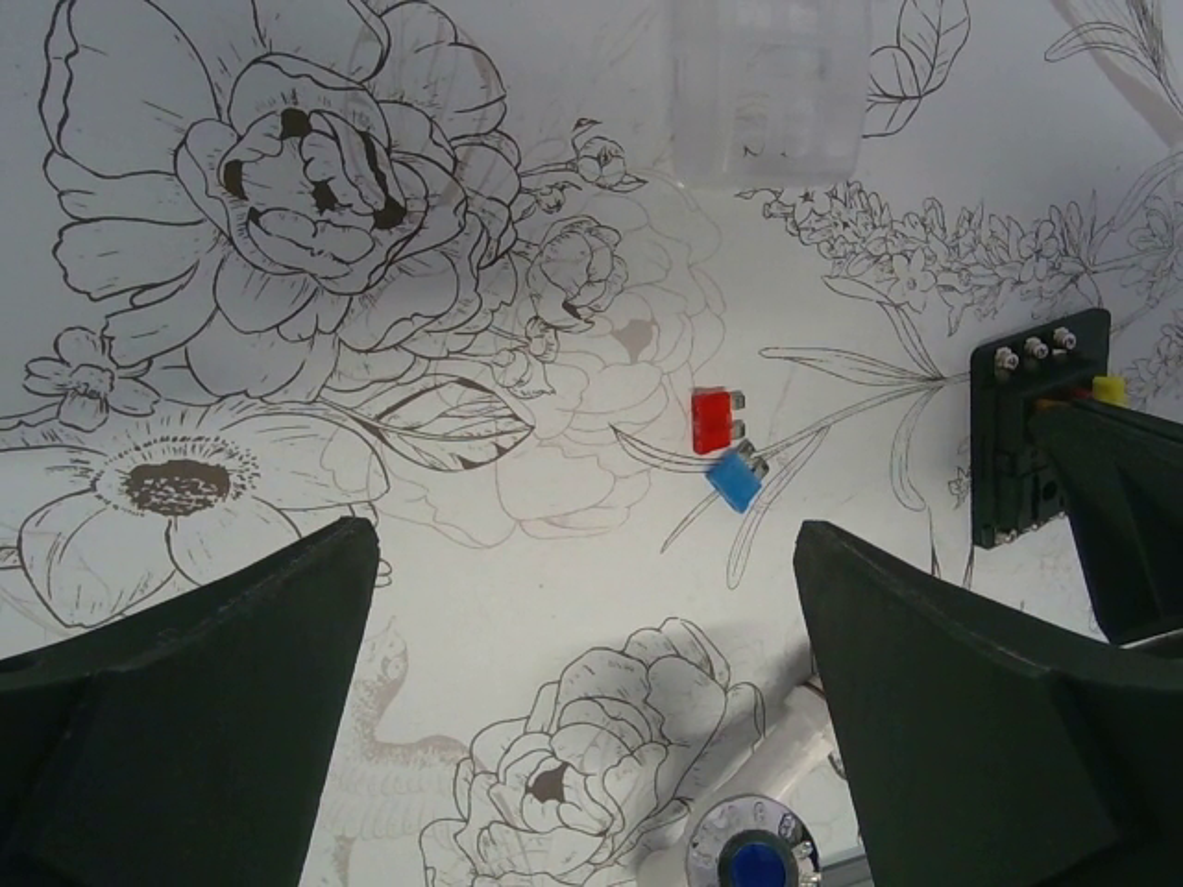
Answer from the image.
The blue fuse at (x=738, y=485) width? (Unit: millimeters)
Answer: About 19 mm.
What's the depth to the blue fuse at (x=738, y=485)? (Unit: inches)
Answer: About 9.5 in.
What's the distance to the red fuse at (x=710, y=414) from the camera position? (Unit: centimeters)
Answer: About 23.1 cm.
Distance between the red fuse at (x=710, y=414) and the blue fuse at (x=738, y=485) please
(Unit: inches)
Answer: About 1.1 in.
